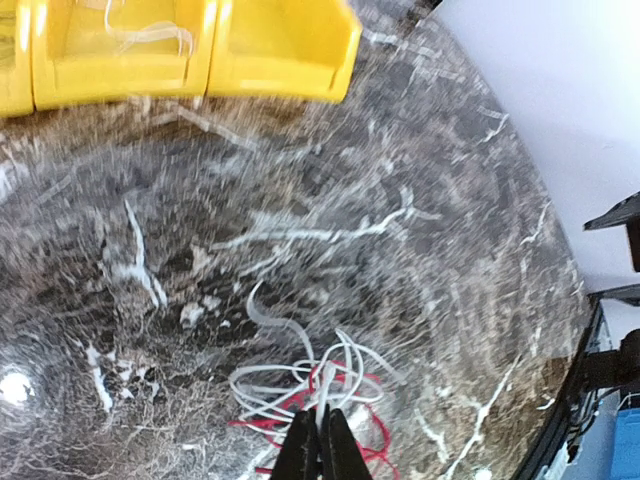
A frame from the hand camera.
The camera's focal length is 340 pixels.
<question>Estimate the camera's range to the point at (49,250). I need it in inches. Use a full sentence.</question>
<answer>The camera is separated from the point at (49,250) by 6.5 in.</answer>
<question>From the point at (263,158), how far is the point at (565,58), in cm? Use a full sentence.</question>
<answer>The Euclidean distance from the point at (263,158) to the point at (565,58) measures 61.2 cm.</answer>
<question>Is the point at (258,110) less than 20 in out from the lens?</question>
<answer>Yes</answer>
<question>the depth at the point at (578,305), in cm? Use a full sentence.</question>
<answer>The point at (578,305) appears at a camera distance of 46.8 cm.</answer>
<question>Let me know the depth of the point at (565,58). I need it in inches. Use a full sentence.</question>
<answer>In this image, the depth of the point at (565,58) is roughly 17.8 in.</answer>
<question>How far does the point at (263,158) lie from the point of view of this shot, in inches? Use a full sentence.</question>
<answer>From the lens, the point at (263,158) is about 10.1 in away.</answer>
